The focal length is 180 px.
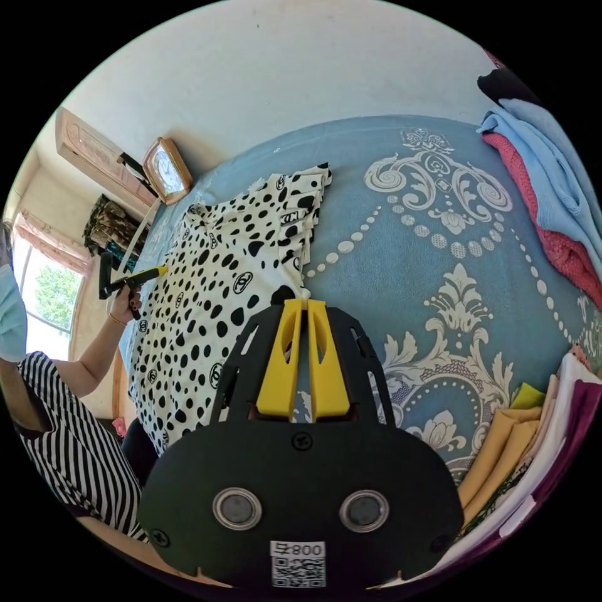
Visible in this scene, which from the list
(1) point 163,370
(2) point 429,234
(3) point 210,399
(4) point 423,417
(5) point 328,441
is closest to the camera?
(5) point 328,441

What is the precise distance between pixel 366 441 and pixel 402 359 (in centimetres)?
12.9

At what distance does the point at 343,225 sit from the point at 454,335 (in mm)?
193

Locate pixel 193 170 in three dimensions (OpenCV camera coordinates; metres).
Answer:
(-0.620, -0.760, 0.700)

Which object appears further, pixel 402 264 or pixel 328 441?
pixel 402 264

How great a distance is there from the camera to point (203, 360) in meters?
0.26

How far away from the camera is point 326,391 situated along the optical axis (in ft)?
0.21

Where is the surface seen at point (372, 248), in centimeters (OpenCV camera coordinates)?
(8.5, -7.0, 19.8)

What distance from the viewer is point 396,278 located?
175 mm

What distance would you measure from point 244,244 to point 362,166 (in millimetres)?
264

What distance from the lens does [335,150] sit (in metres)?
0.30

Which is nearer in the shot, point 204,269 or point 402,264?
point 402,264

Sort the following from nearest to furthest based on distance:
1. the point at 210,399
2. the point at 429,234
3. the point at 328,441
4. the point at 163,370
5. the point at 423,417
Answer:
the point at 328,441 < the point at 423,417 < the point at 429,234 < the point at 210,399 < the point at 163,370

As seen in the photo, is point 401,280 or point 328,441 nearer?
point 328,441

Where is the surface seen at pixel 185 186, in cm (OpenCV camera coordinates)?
(-62.2, -62.7, 67.5)

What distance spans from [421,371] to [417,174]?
0.955 ft

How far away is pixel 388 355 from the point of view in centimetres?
15.5

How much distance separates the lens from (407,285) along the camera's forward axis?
167mm

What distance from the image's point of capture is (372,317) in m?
0.17

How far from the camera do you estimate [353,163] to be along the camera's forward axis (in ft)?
0.85

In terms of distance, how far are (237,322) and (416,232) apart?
10.81 inches

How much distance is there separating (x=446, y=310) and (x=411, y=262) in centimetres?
6.5

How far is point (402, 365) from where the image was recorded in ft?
0.48
